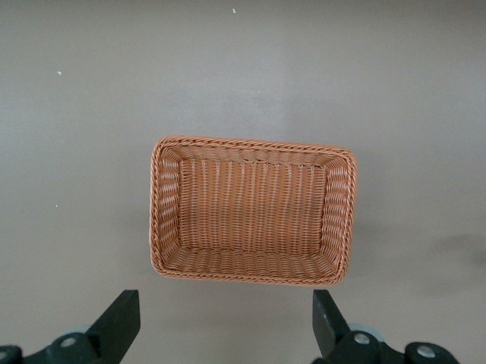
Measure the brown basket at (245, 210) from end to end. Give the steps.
Real size ≈ 33.9 cm
Opposite edges: (151, 204), (352, 218)
Apparent size = √((352 − 151)² + (218 − 204)²) = 201 px
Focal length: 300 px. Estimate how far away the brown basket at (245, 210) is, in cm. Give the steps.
Distance = focal length × real size ÷ apparent size = 300 × 33.9 ÷ 201 = 50.6 cm
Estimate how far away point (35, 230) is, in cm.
55.7
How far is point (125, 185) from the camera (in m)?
0.550
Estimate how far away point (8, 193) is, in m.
0.548
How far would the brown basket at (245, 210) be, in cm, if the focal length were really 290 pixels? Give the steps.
Distance = focal length × real size ÷ apparent size = 290 × 33.9 ÷ 201 = 48.9 cm
